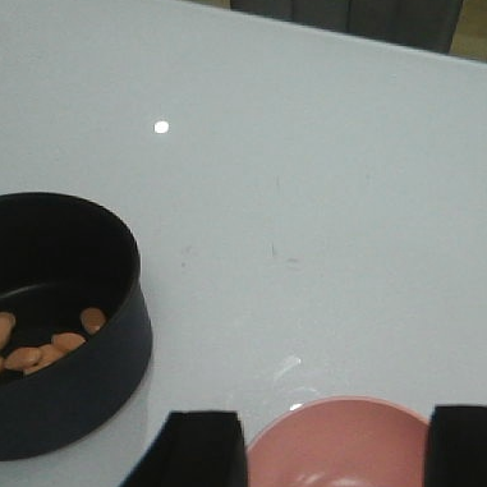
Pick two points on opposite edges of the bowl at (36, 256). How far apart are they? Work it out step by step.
Real size ≈ 18.2 cm
Edge pixels: (33, 193), (33, 455)
Size in pixels = 455 - 193 = 262 px
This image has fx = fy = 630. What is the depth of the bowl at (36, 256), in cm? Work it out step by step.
Depth = focal length × real size / size in pixels = 630 × 18.2 / 262 = 43.8 cm
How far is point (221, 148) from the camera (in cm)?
65.6
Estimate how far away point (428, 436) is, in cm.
10.8
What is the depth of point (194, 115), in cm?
70.0
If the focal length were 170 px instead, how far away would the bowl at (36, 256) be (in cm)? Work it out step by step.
Depth = focal length × real size / size in pixels = 170 × 18.2 / 262 = 11.8 cm
